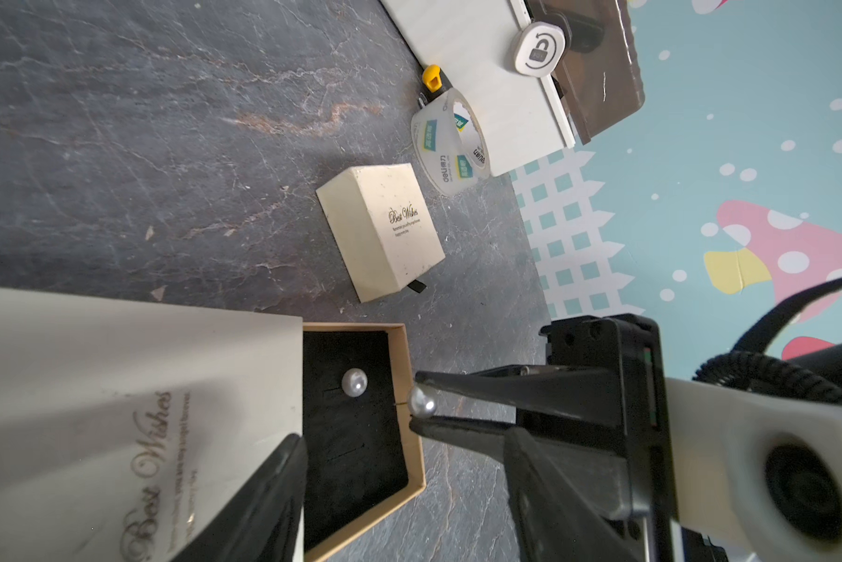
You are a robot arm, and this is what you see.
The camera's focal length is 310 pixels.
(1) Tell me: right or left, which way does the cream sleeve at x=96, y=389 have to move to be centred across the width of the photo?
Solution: right
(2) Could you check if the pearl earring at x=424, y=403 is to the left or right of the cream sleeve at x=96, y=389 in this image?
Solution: right
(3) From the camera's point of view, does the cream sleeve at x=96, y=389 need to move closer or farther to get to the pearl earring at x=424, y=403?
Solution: farther
